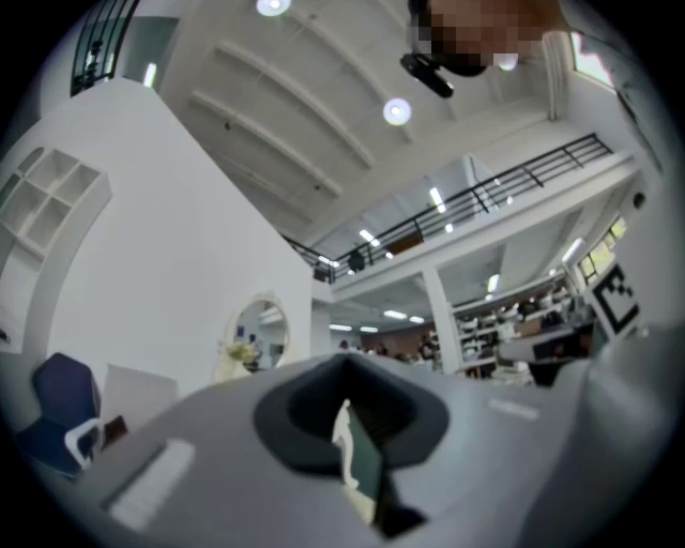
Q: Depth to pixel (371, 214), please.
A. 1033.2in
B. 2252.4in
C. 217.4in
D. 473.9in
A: C
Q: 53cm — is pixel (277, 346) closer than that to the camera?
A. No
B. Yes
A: A
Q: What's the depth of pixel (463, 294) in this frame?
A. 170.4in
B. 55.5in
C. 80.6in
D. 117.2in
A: A
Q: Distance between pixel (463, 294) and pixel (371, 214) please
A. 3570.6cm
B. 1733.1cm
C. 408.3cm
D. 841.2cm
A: C
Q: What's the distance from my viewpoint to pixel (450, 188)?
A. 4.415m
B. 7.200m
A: A
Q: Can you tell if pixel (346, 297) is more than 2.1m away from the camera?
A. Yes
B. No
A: A
